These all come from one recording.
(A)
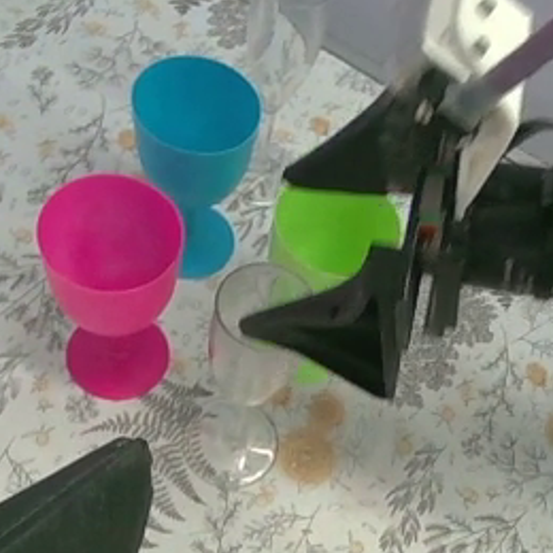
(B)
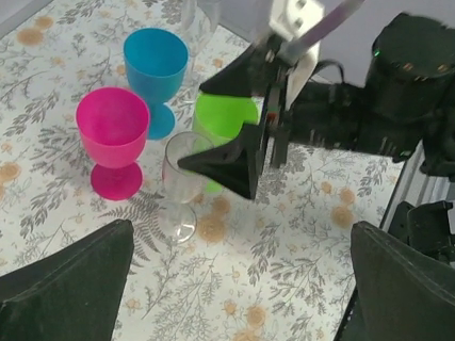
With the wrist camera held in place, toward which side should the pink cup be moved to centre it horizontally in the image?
Right
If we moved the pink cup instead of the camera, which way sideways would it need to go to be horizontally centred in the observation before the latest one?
Right
